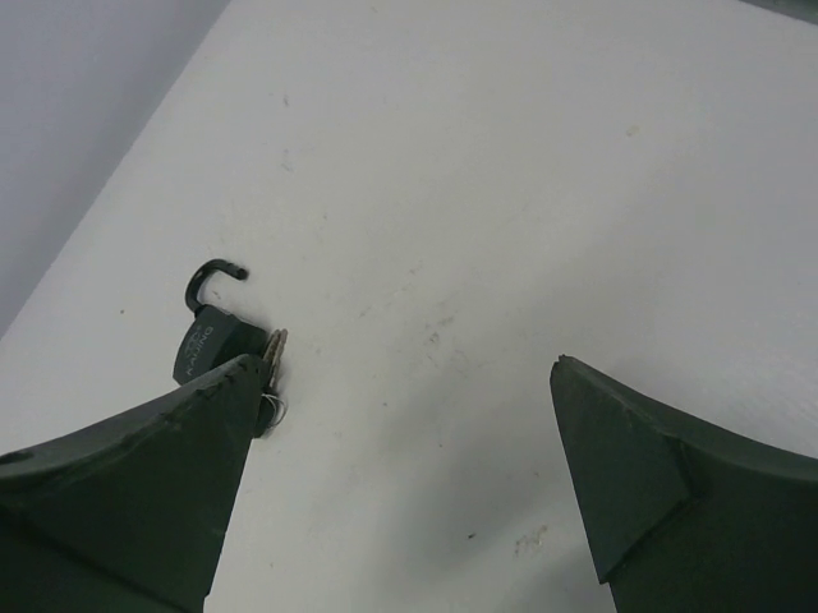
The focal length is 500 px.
Input: Along the approach direction, how far must the gripper still advance to reach the black padlock near 217,337?
Output: ~8.7 centimetres.
Input: If I wanted my jaws lined up with the black padlock near 217,337, how far would I slide sideways?
Output: Left 11.0 centimetres.
